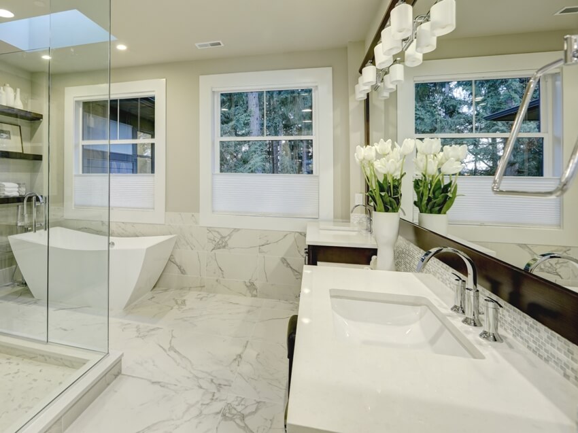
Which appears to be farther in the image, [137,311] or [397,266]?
[137,311]

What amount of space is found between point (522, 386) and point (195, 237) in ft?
9.78

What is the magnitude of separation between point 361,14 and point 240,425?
9.80 ft

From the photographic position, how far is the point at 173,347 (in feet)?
6.60

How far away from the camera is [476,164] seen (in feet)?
3.04

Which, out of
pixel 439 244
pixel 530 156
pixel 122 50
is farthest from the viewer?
pixel 122 50

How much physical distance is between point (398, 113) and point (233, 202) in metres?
1.95

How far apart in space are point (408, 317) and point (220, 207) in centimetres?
245

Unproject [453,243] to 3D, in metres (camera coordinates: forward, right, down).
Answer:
(1.04, 0.65, 0.11)

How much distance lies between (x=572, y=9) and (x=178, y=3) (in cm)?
245

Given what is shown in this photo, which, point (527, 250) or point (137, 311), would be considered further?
point (137, 311)

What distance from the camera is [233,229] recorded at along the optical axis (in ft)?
9.74

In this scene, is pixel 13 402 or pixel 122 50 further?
pixel 122 50

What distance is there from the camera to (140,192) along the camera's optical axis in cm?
321

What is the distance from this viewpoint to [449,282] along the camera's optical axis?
1.04 metres

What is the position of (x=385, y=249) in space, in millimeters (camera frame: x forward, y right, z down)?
(1449, 534, 184)

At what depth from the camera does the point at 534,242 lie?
65cm

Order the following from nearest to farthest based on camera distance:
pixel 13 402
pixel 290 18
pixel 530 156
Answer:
pixel 530 156
pixel 13 402
pixel 290 18

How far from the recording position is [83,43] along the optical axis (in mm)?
2051

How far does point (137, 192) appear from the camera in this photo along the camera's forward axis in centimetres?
321

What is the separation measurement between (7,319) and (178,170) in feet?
6.24

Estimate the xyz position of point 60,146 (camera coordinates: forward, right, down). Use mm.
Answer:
(2338, -2030, -623)

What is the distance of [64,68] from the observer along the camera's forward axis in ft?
6.95
